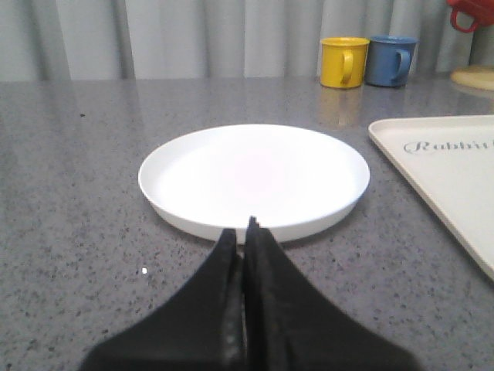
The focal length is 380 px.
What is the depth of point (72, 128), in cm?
45.7
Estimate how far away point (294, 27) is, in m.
0.67
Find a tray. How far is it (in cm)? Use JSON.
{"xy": [464, 192], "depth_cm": 29.2}
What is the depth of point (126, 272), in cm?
22.3
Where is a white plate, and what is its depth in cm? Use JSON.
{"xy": [254, 175], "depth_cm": 33.4}
